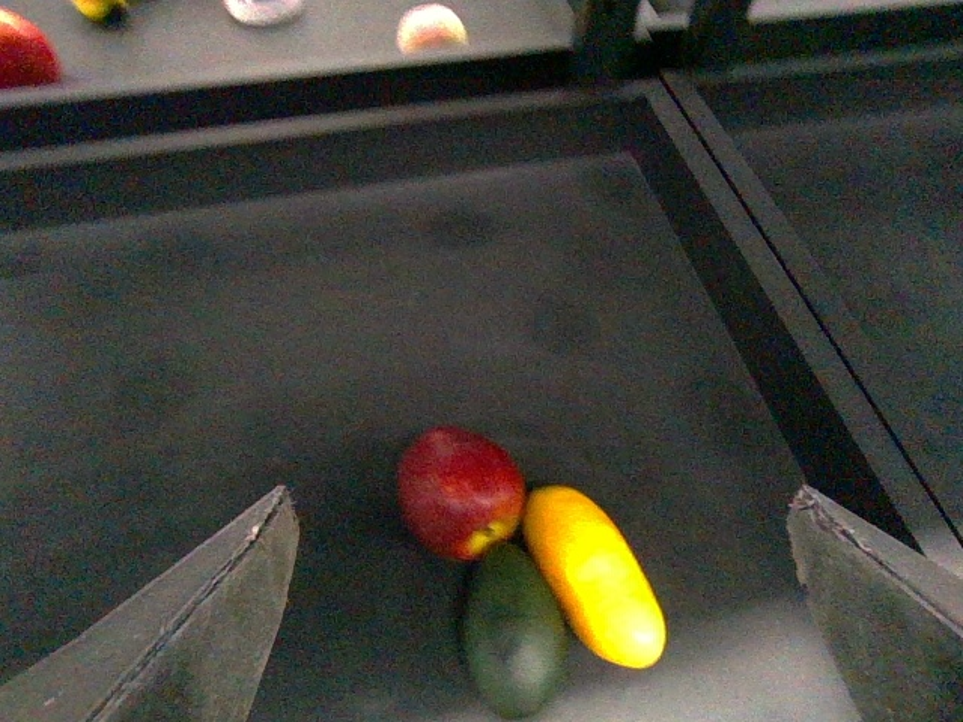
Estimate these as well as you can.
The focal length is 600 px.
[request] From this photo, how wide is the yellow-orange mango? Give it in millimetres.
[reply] To grasp the yellow-orange mango, the gripper must open about 54mm.
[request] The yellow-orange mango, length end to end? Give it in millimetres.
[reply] Lengthwise, the yellow-orange mango comes in at around 119mm.
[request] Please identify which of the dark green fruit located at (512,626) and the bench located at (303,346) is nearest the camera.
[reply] Out of the dark green fruit located at (512,626) and the bench, closest to the camera is the dark green fruit.
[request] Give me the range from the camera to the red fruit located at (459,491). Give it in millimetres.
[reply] The image puts the red fruit located at (459,491) at a depth of 370mm.
